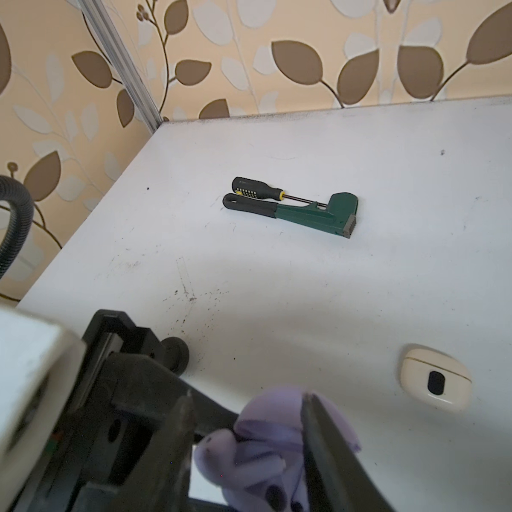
> how far the lilac earbud near (209, 455) from gripper fingers
3.5 centimeters
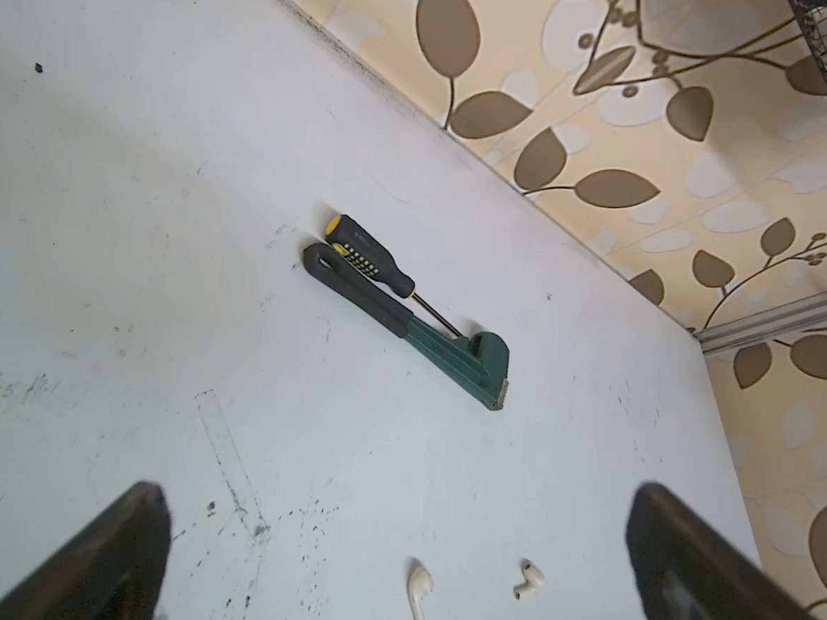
> how far the white earbud near (422, 584) from gripper fingers
27.3 centimeters
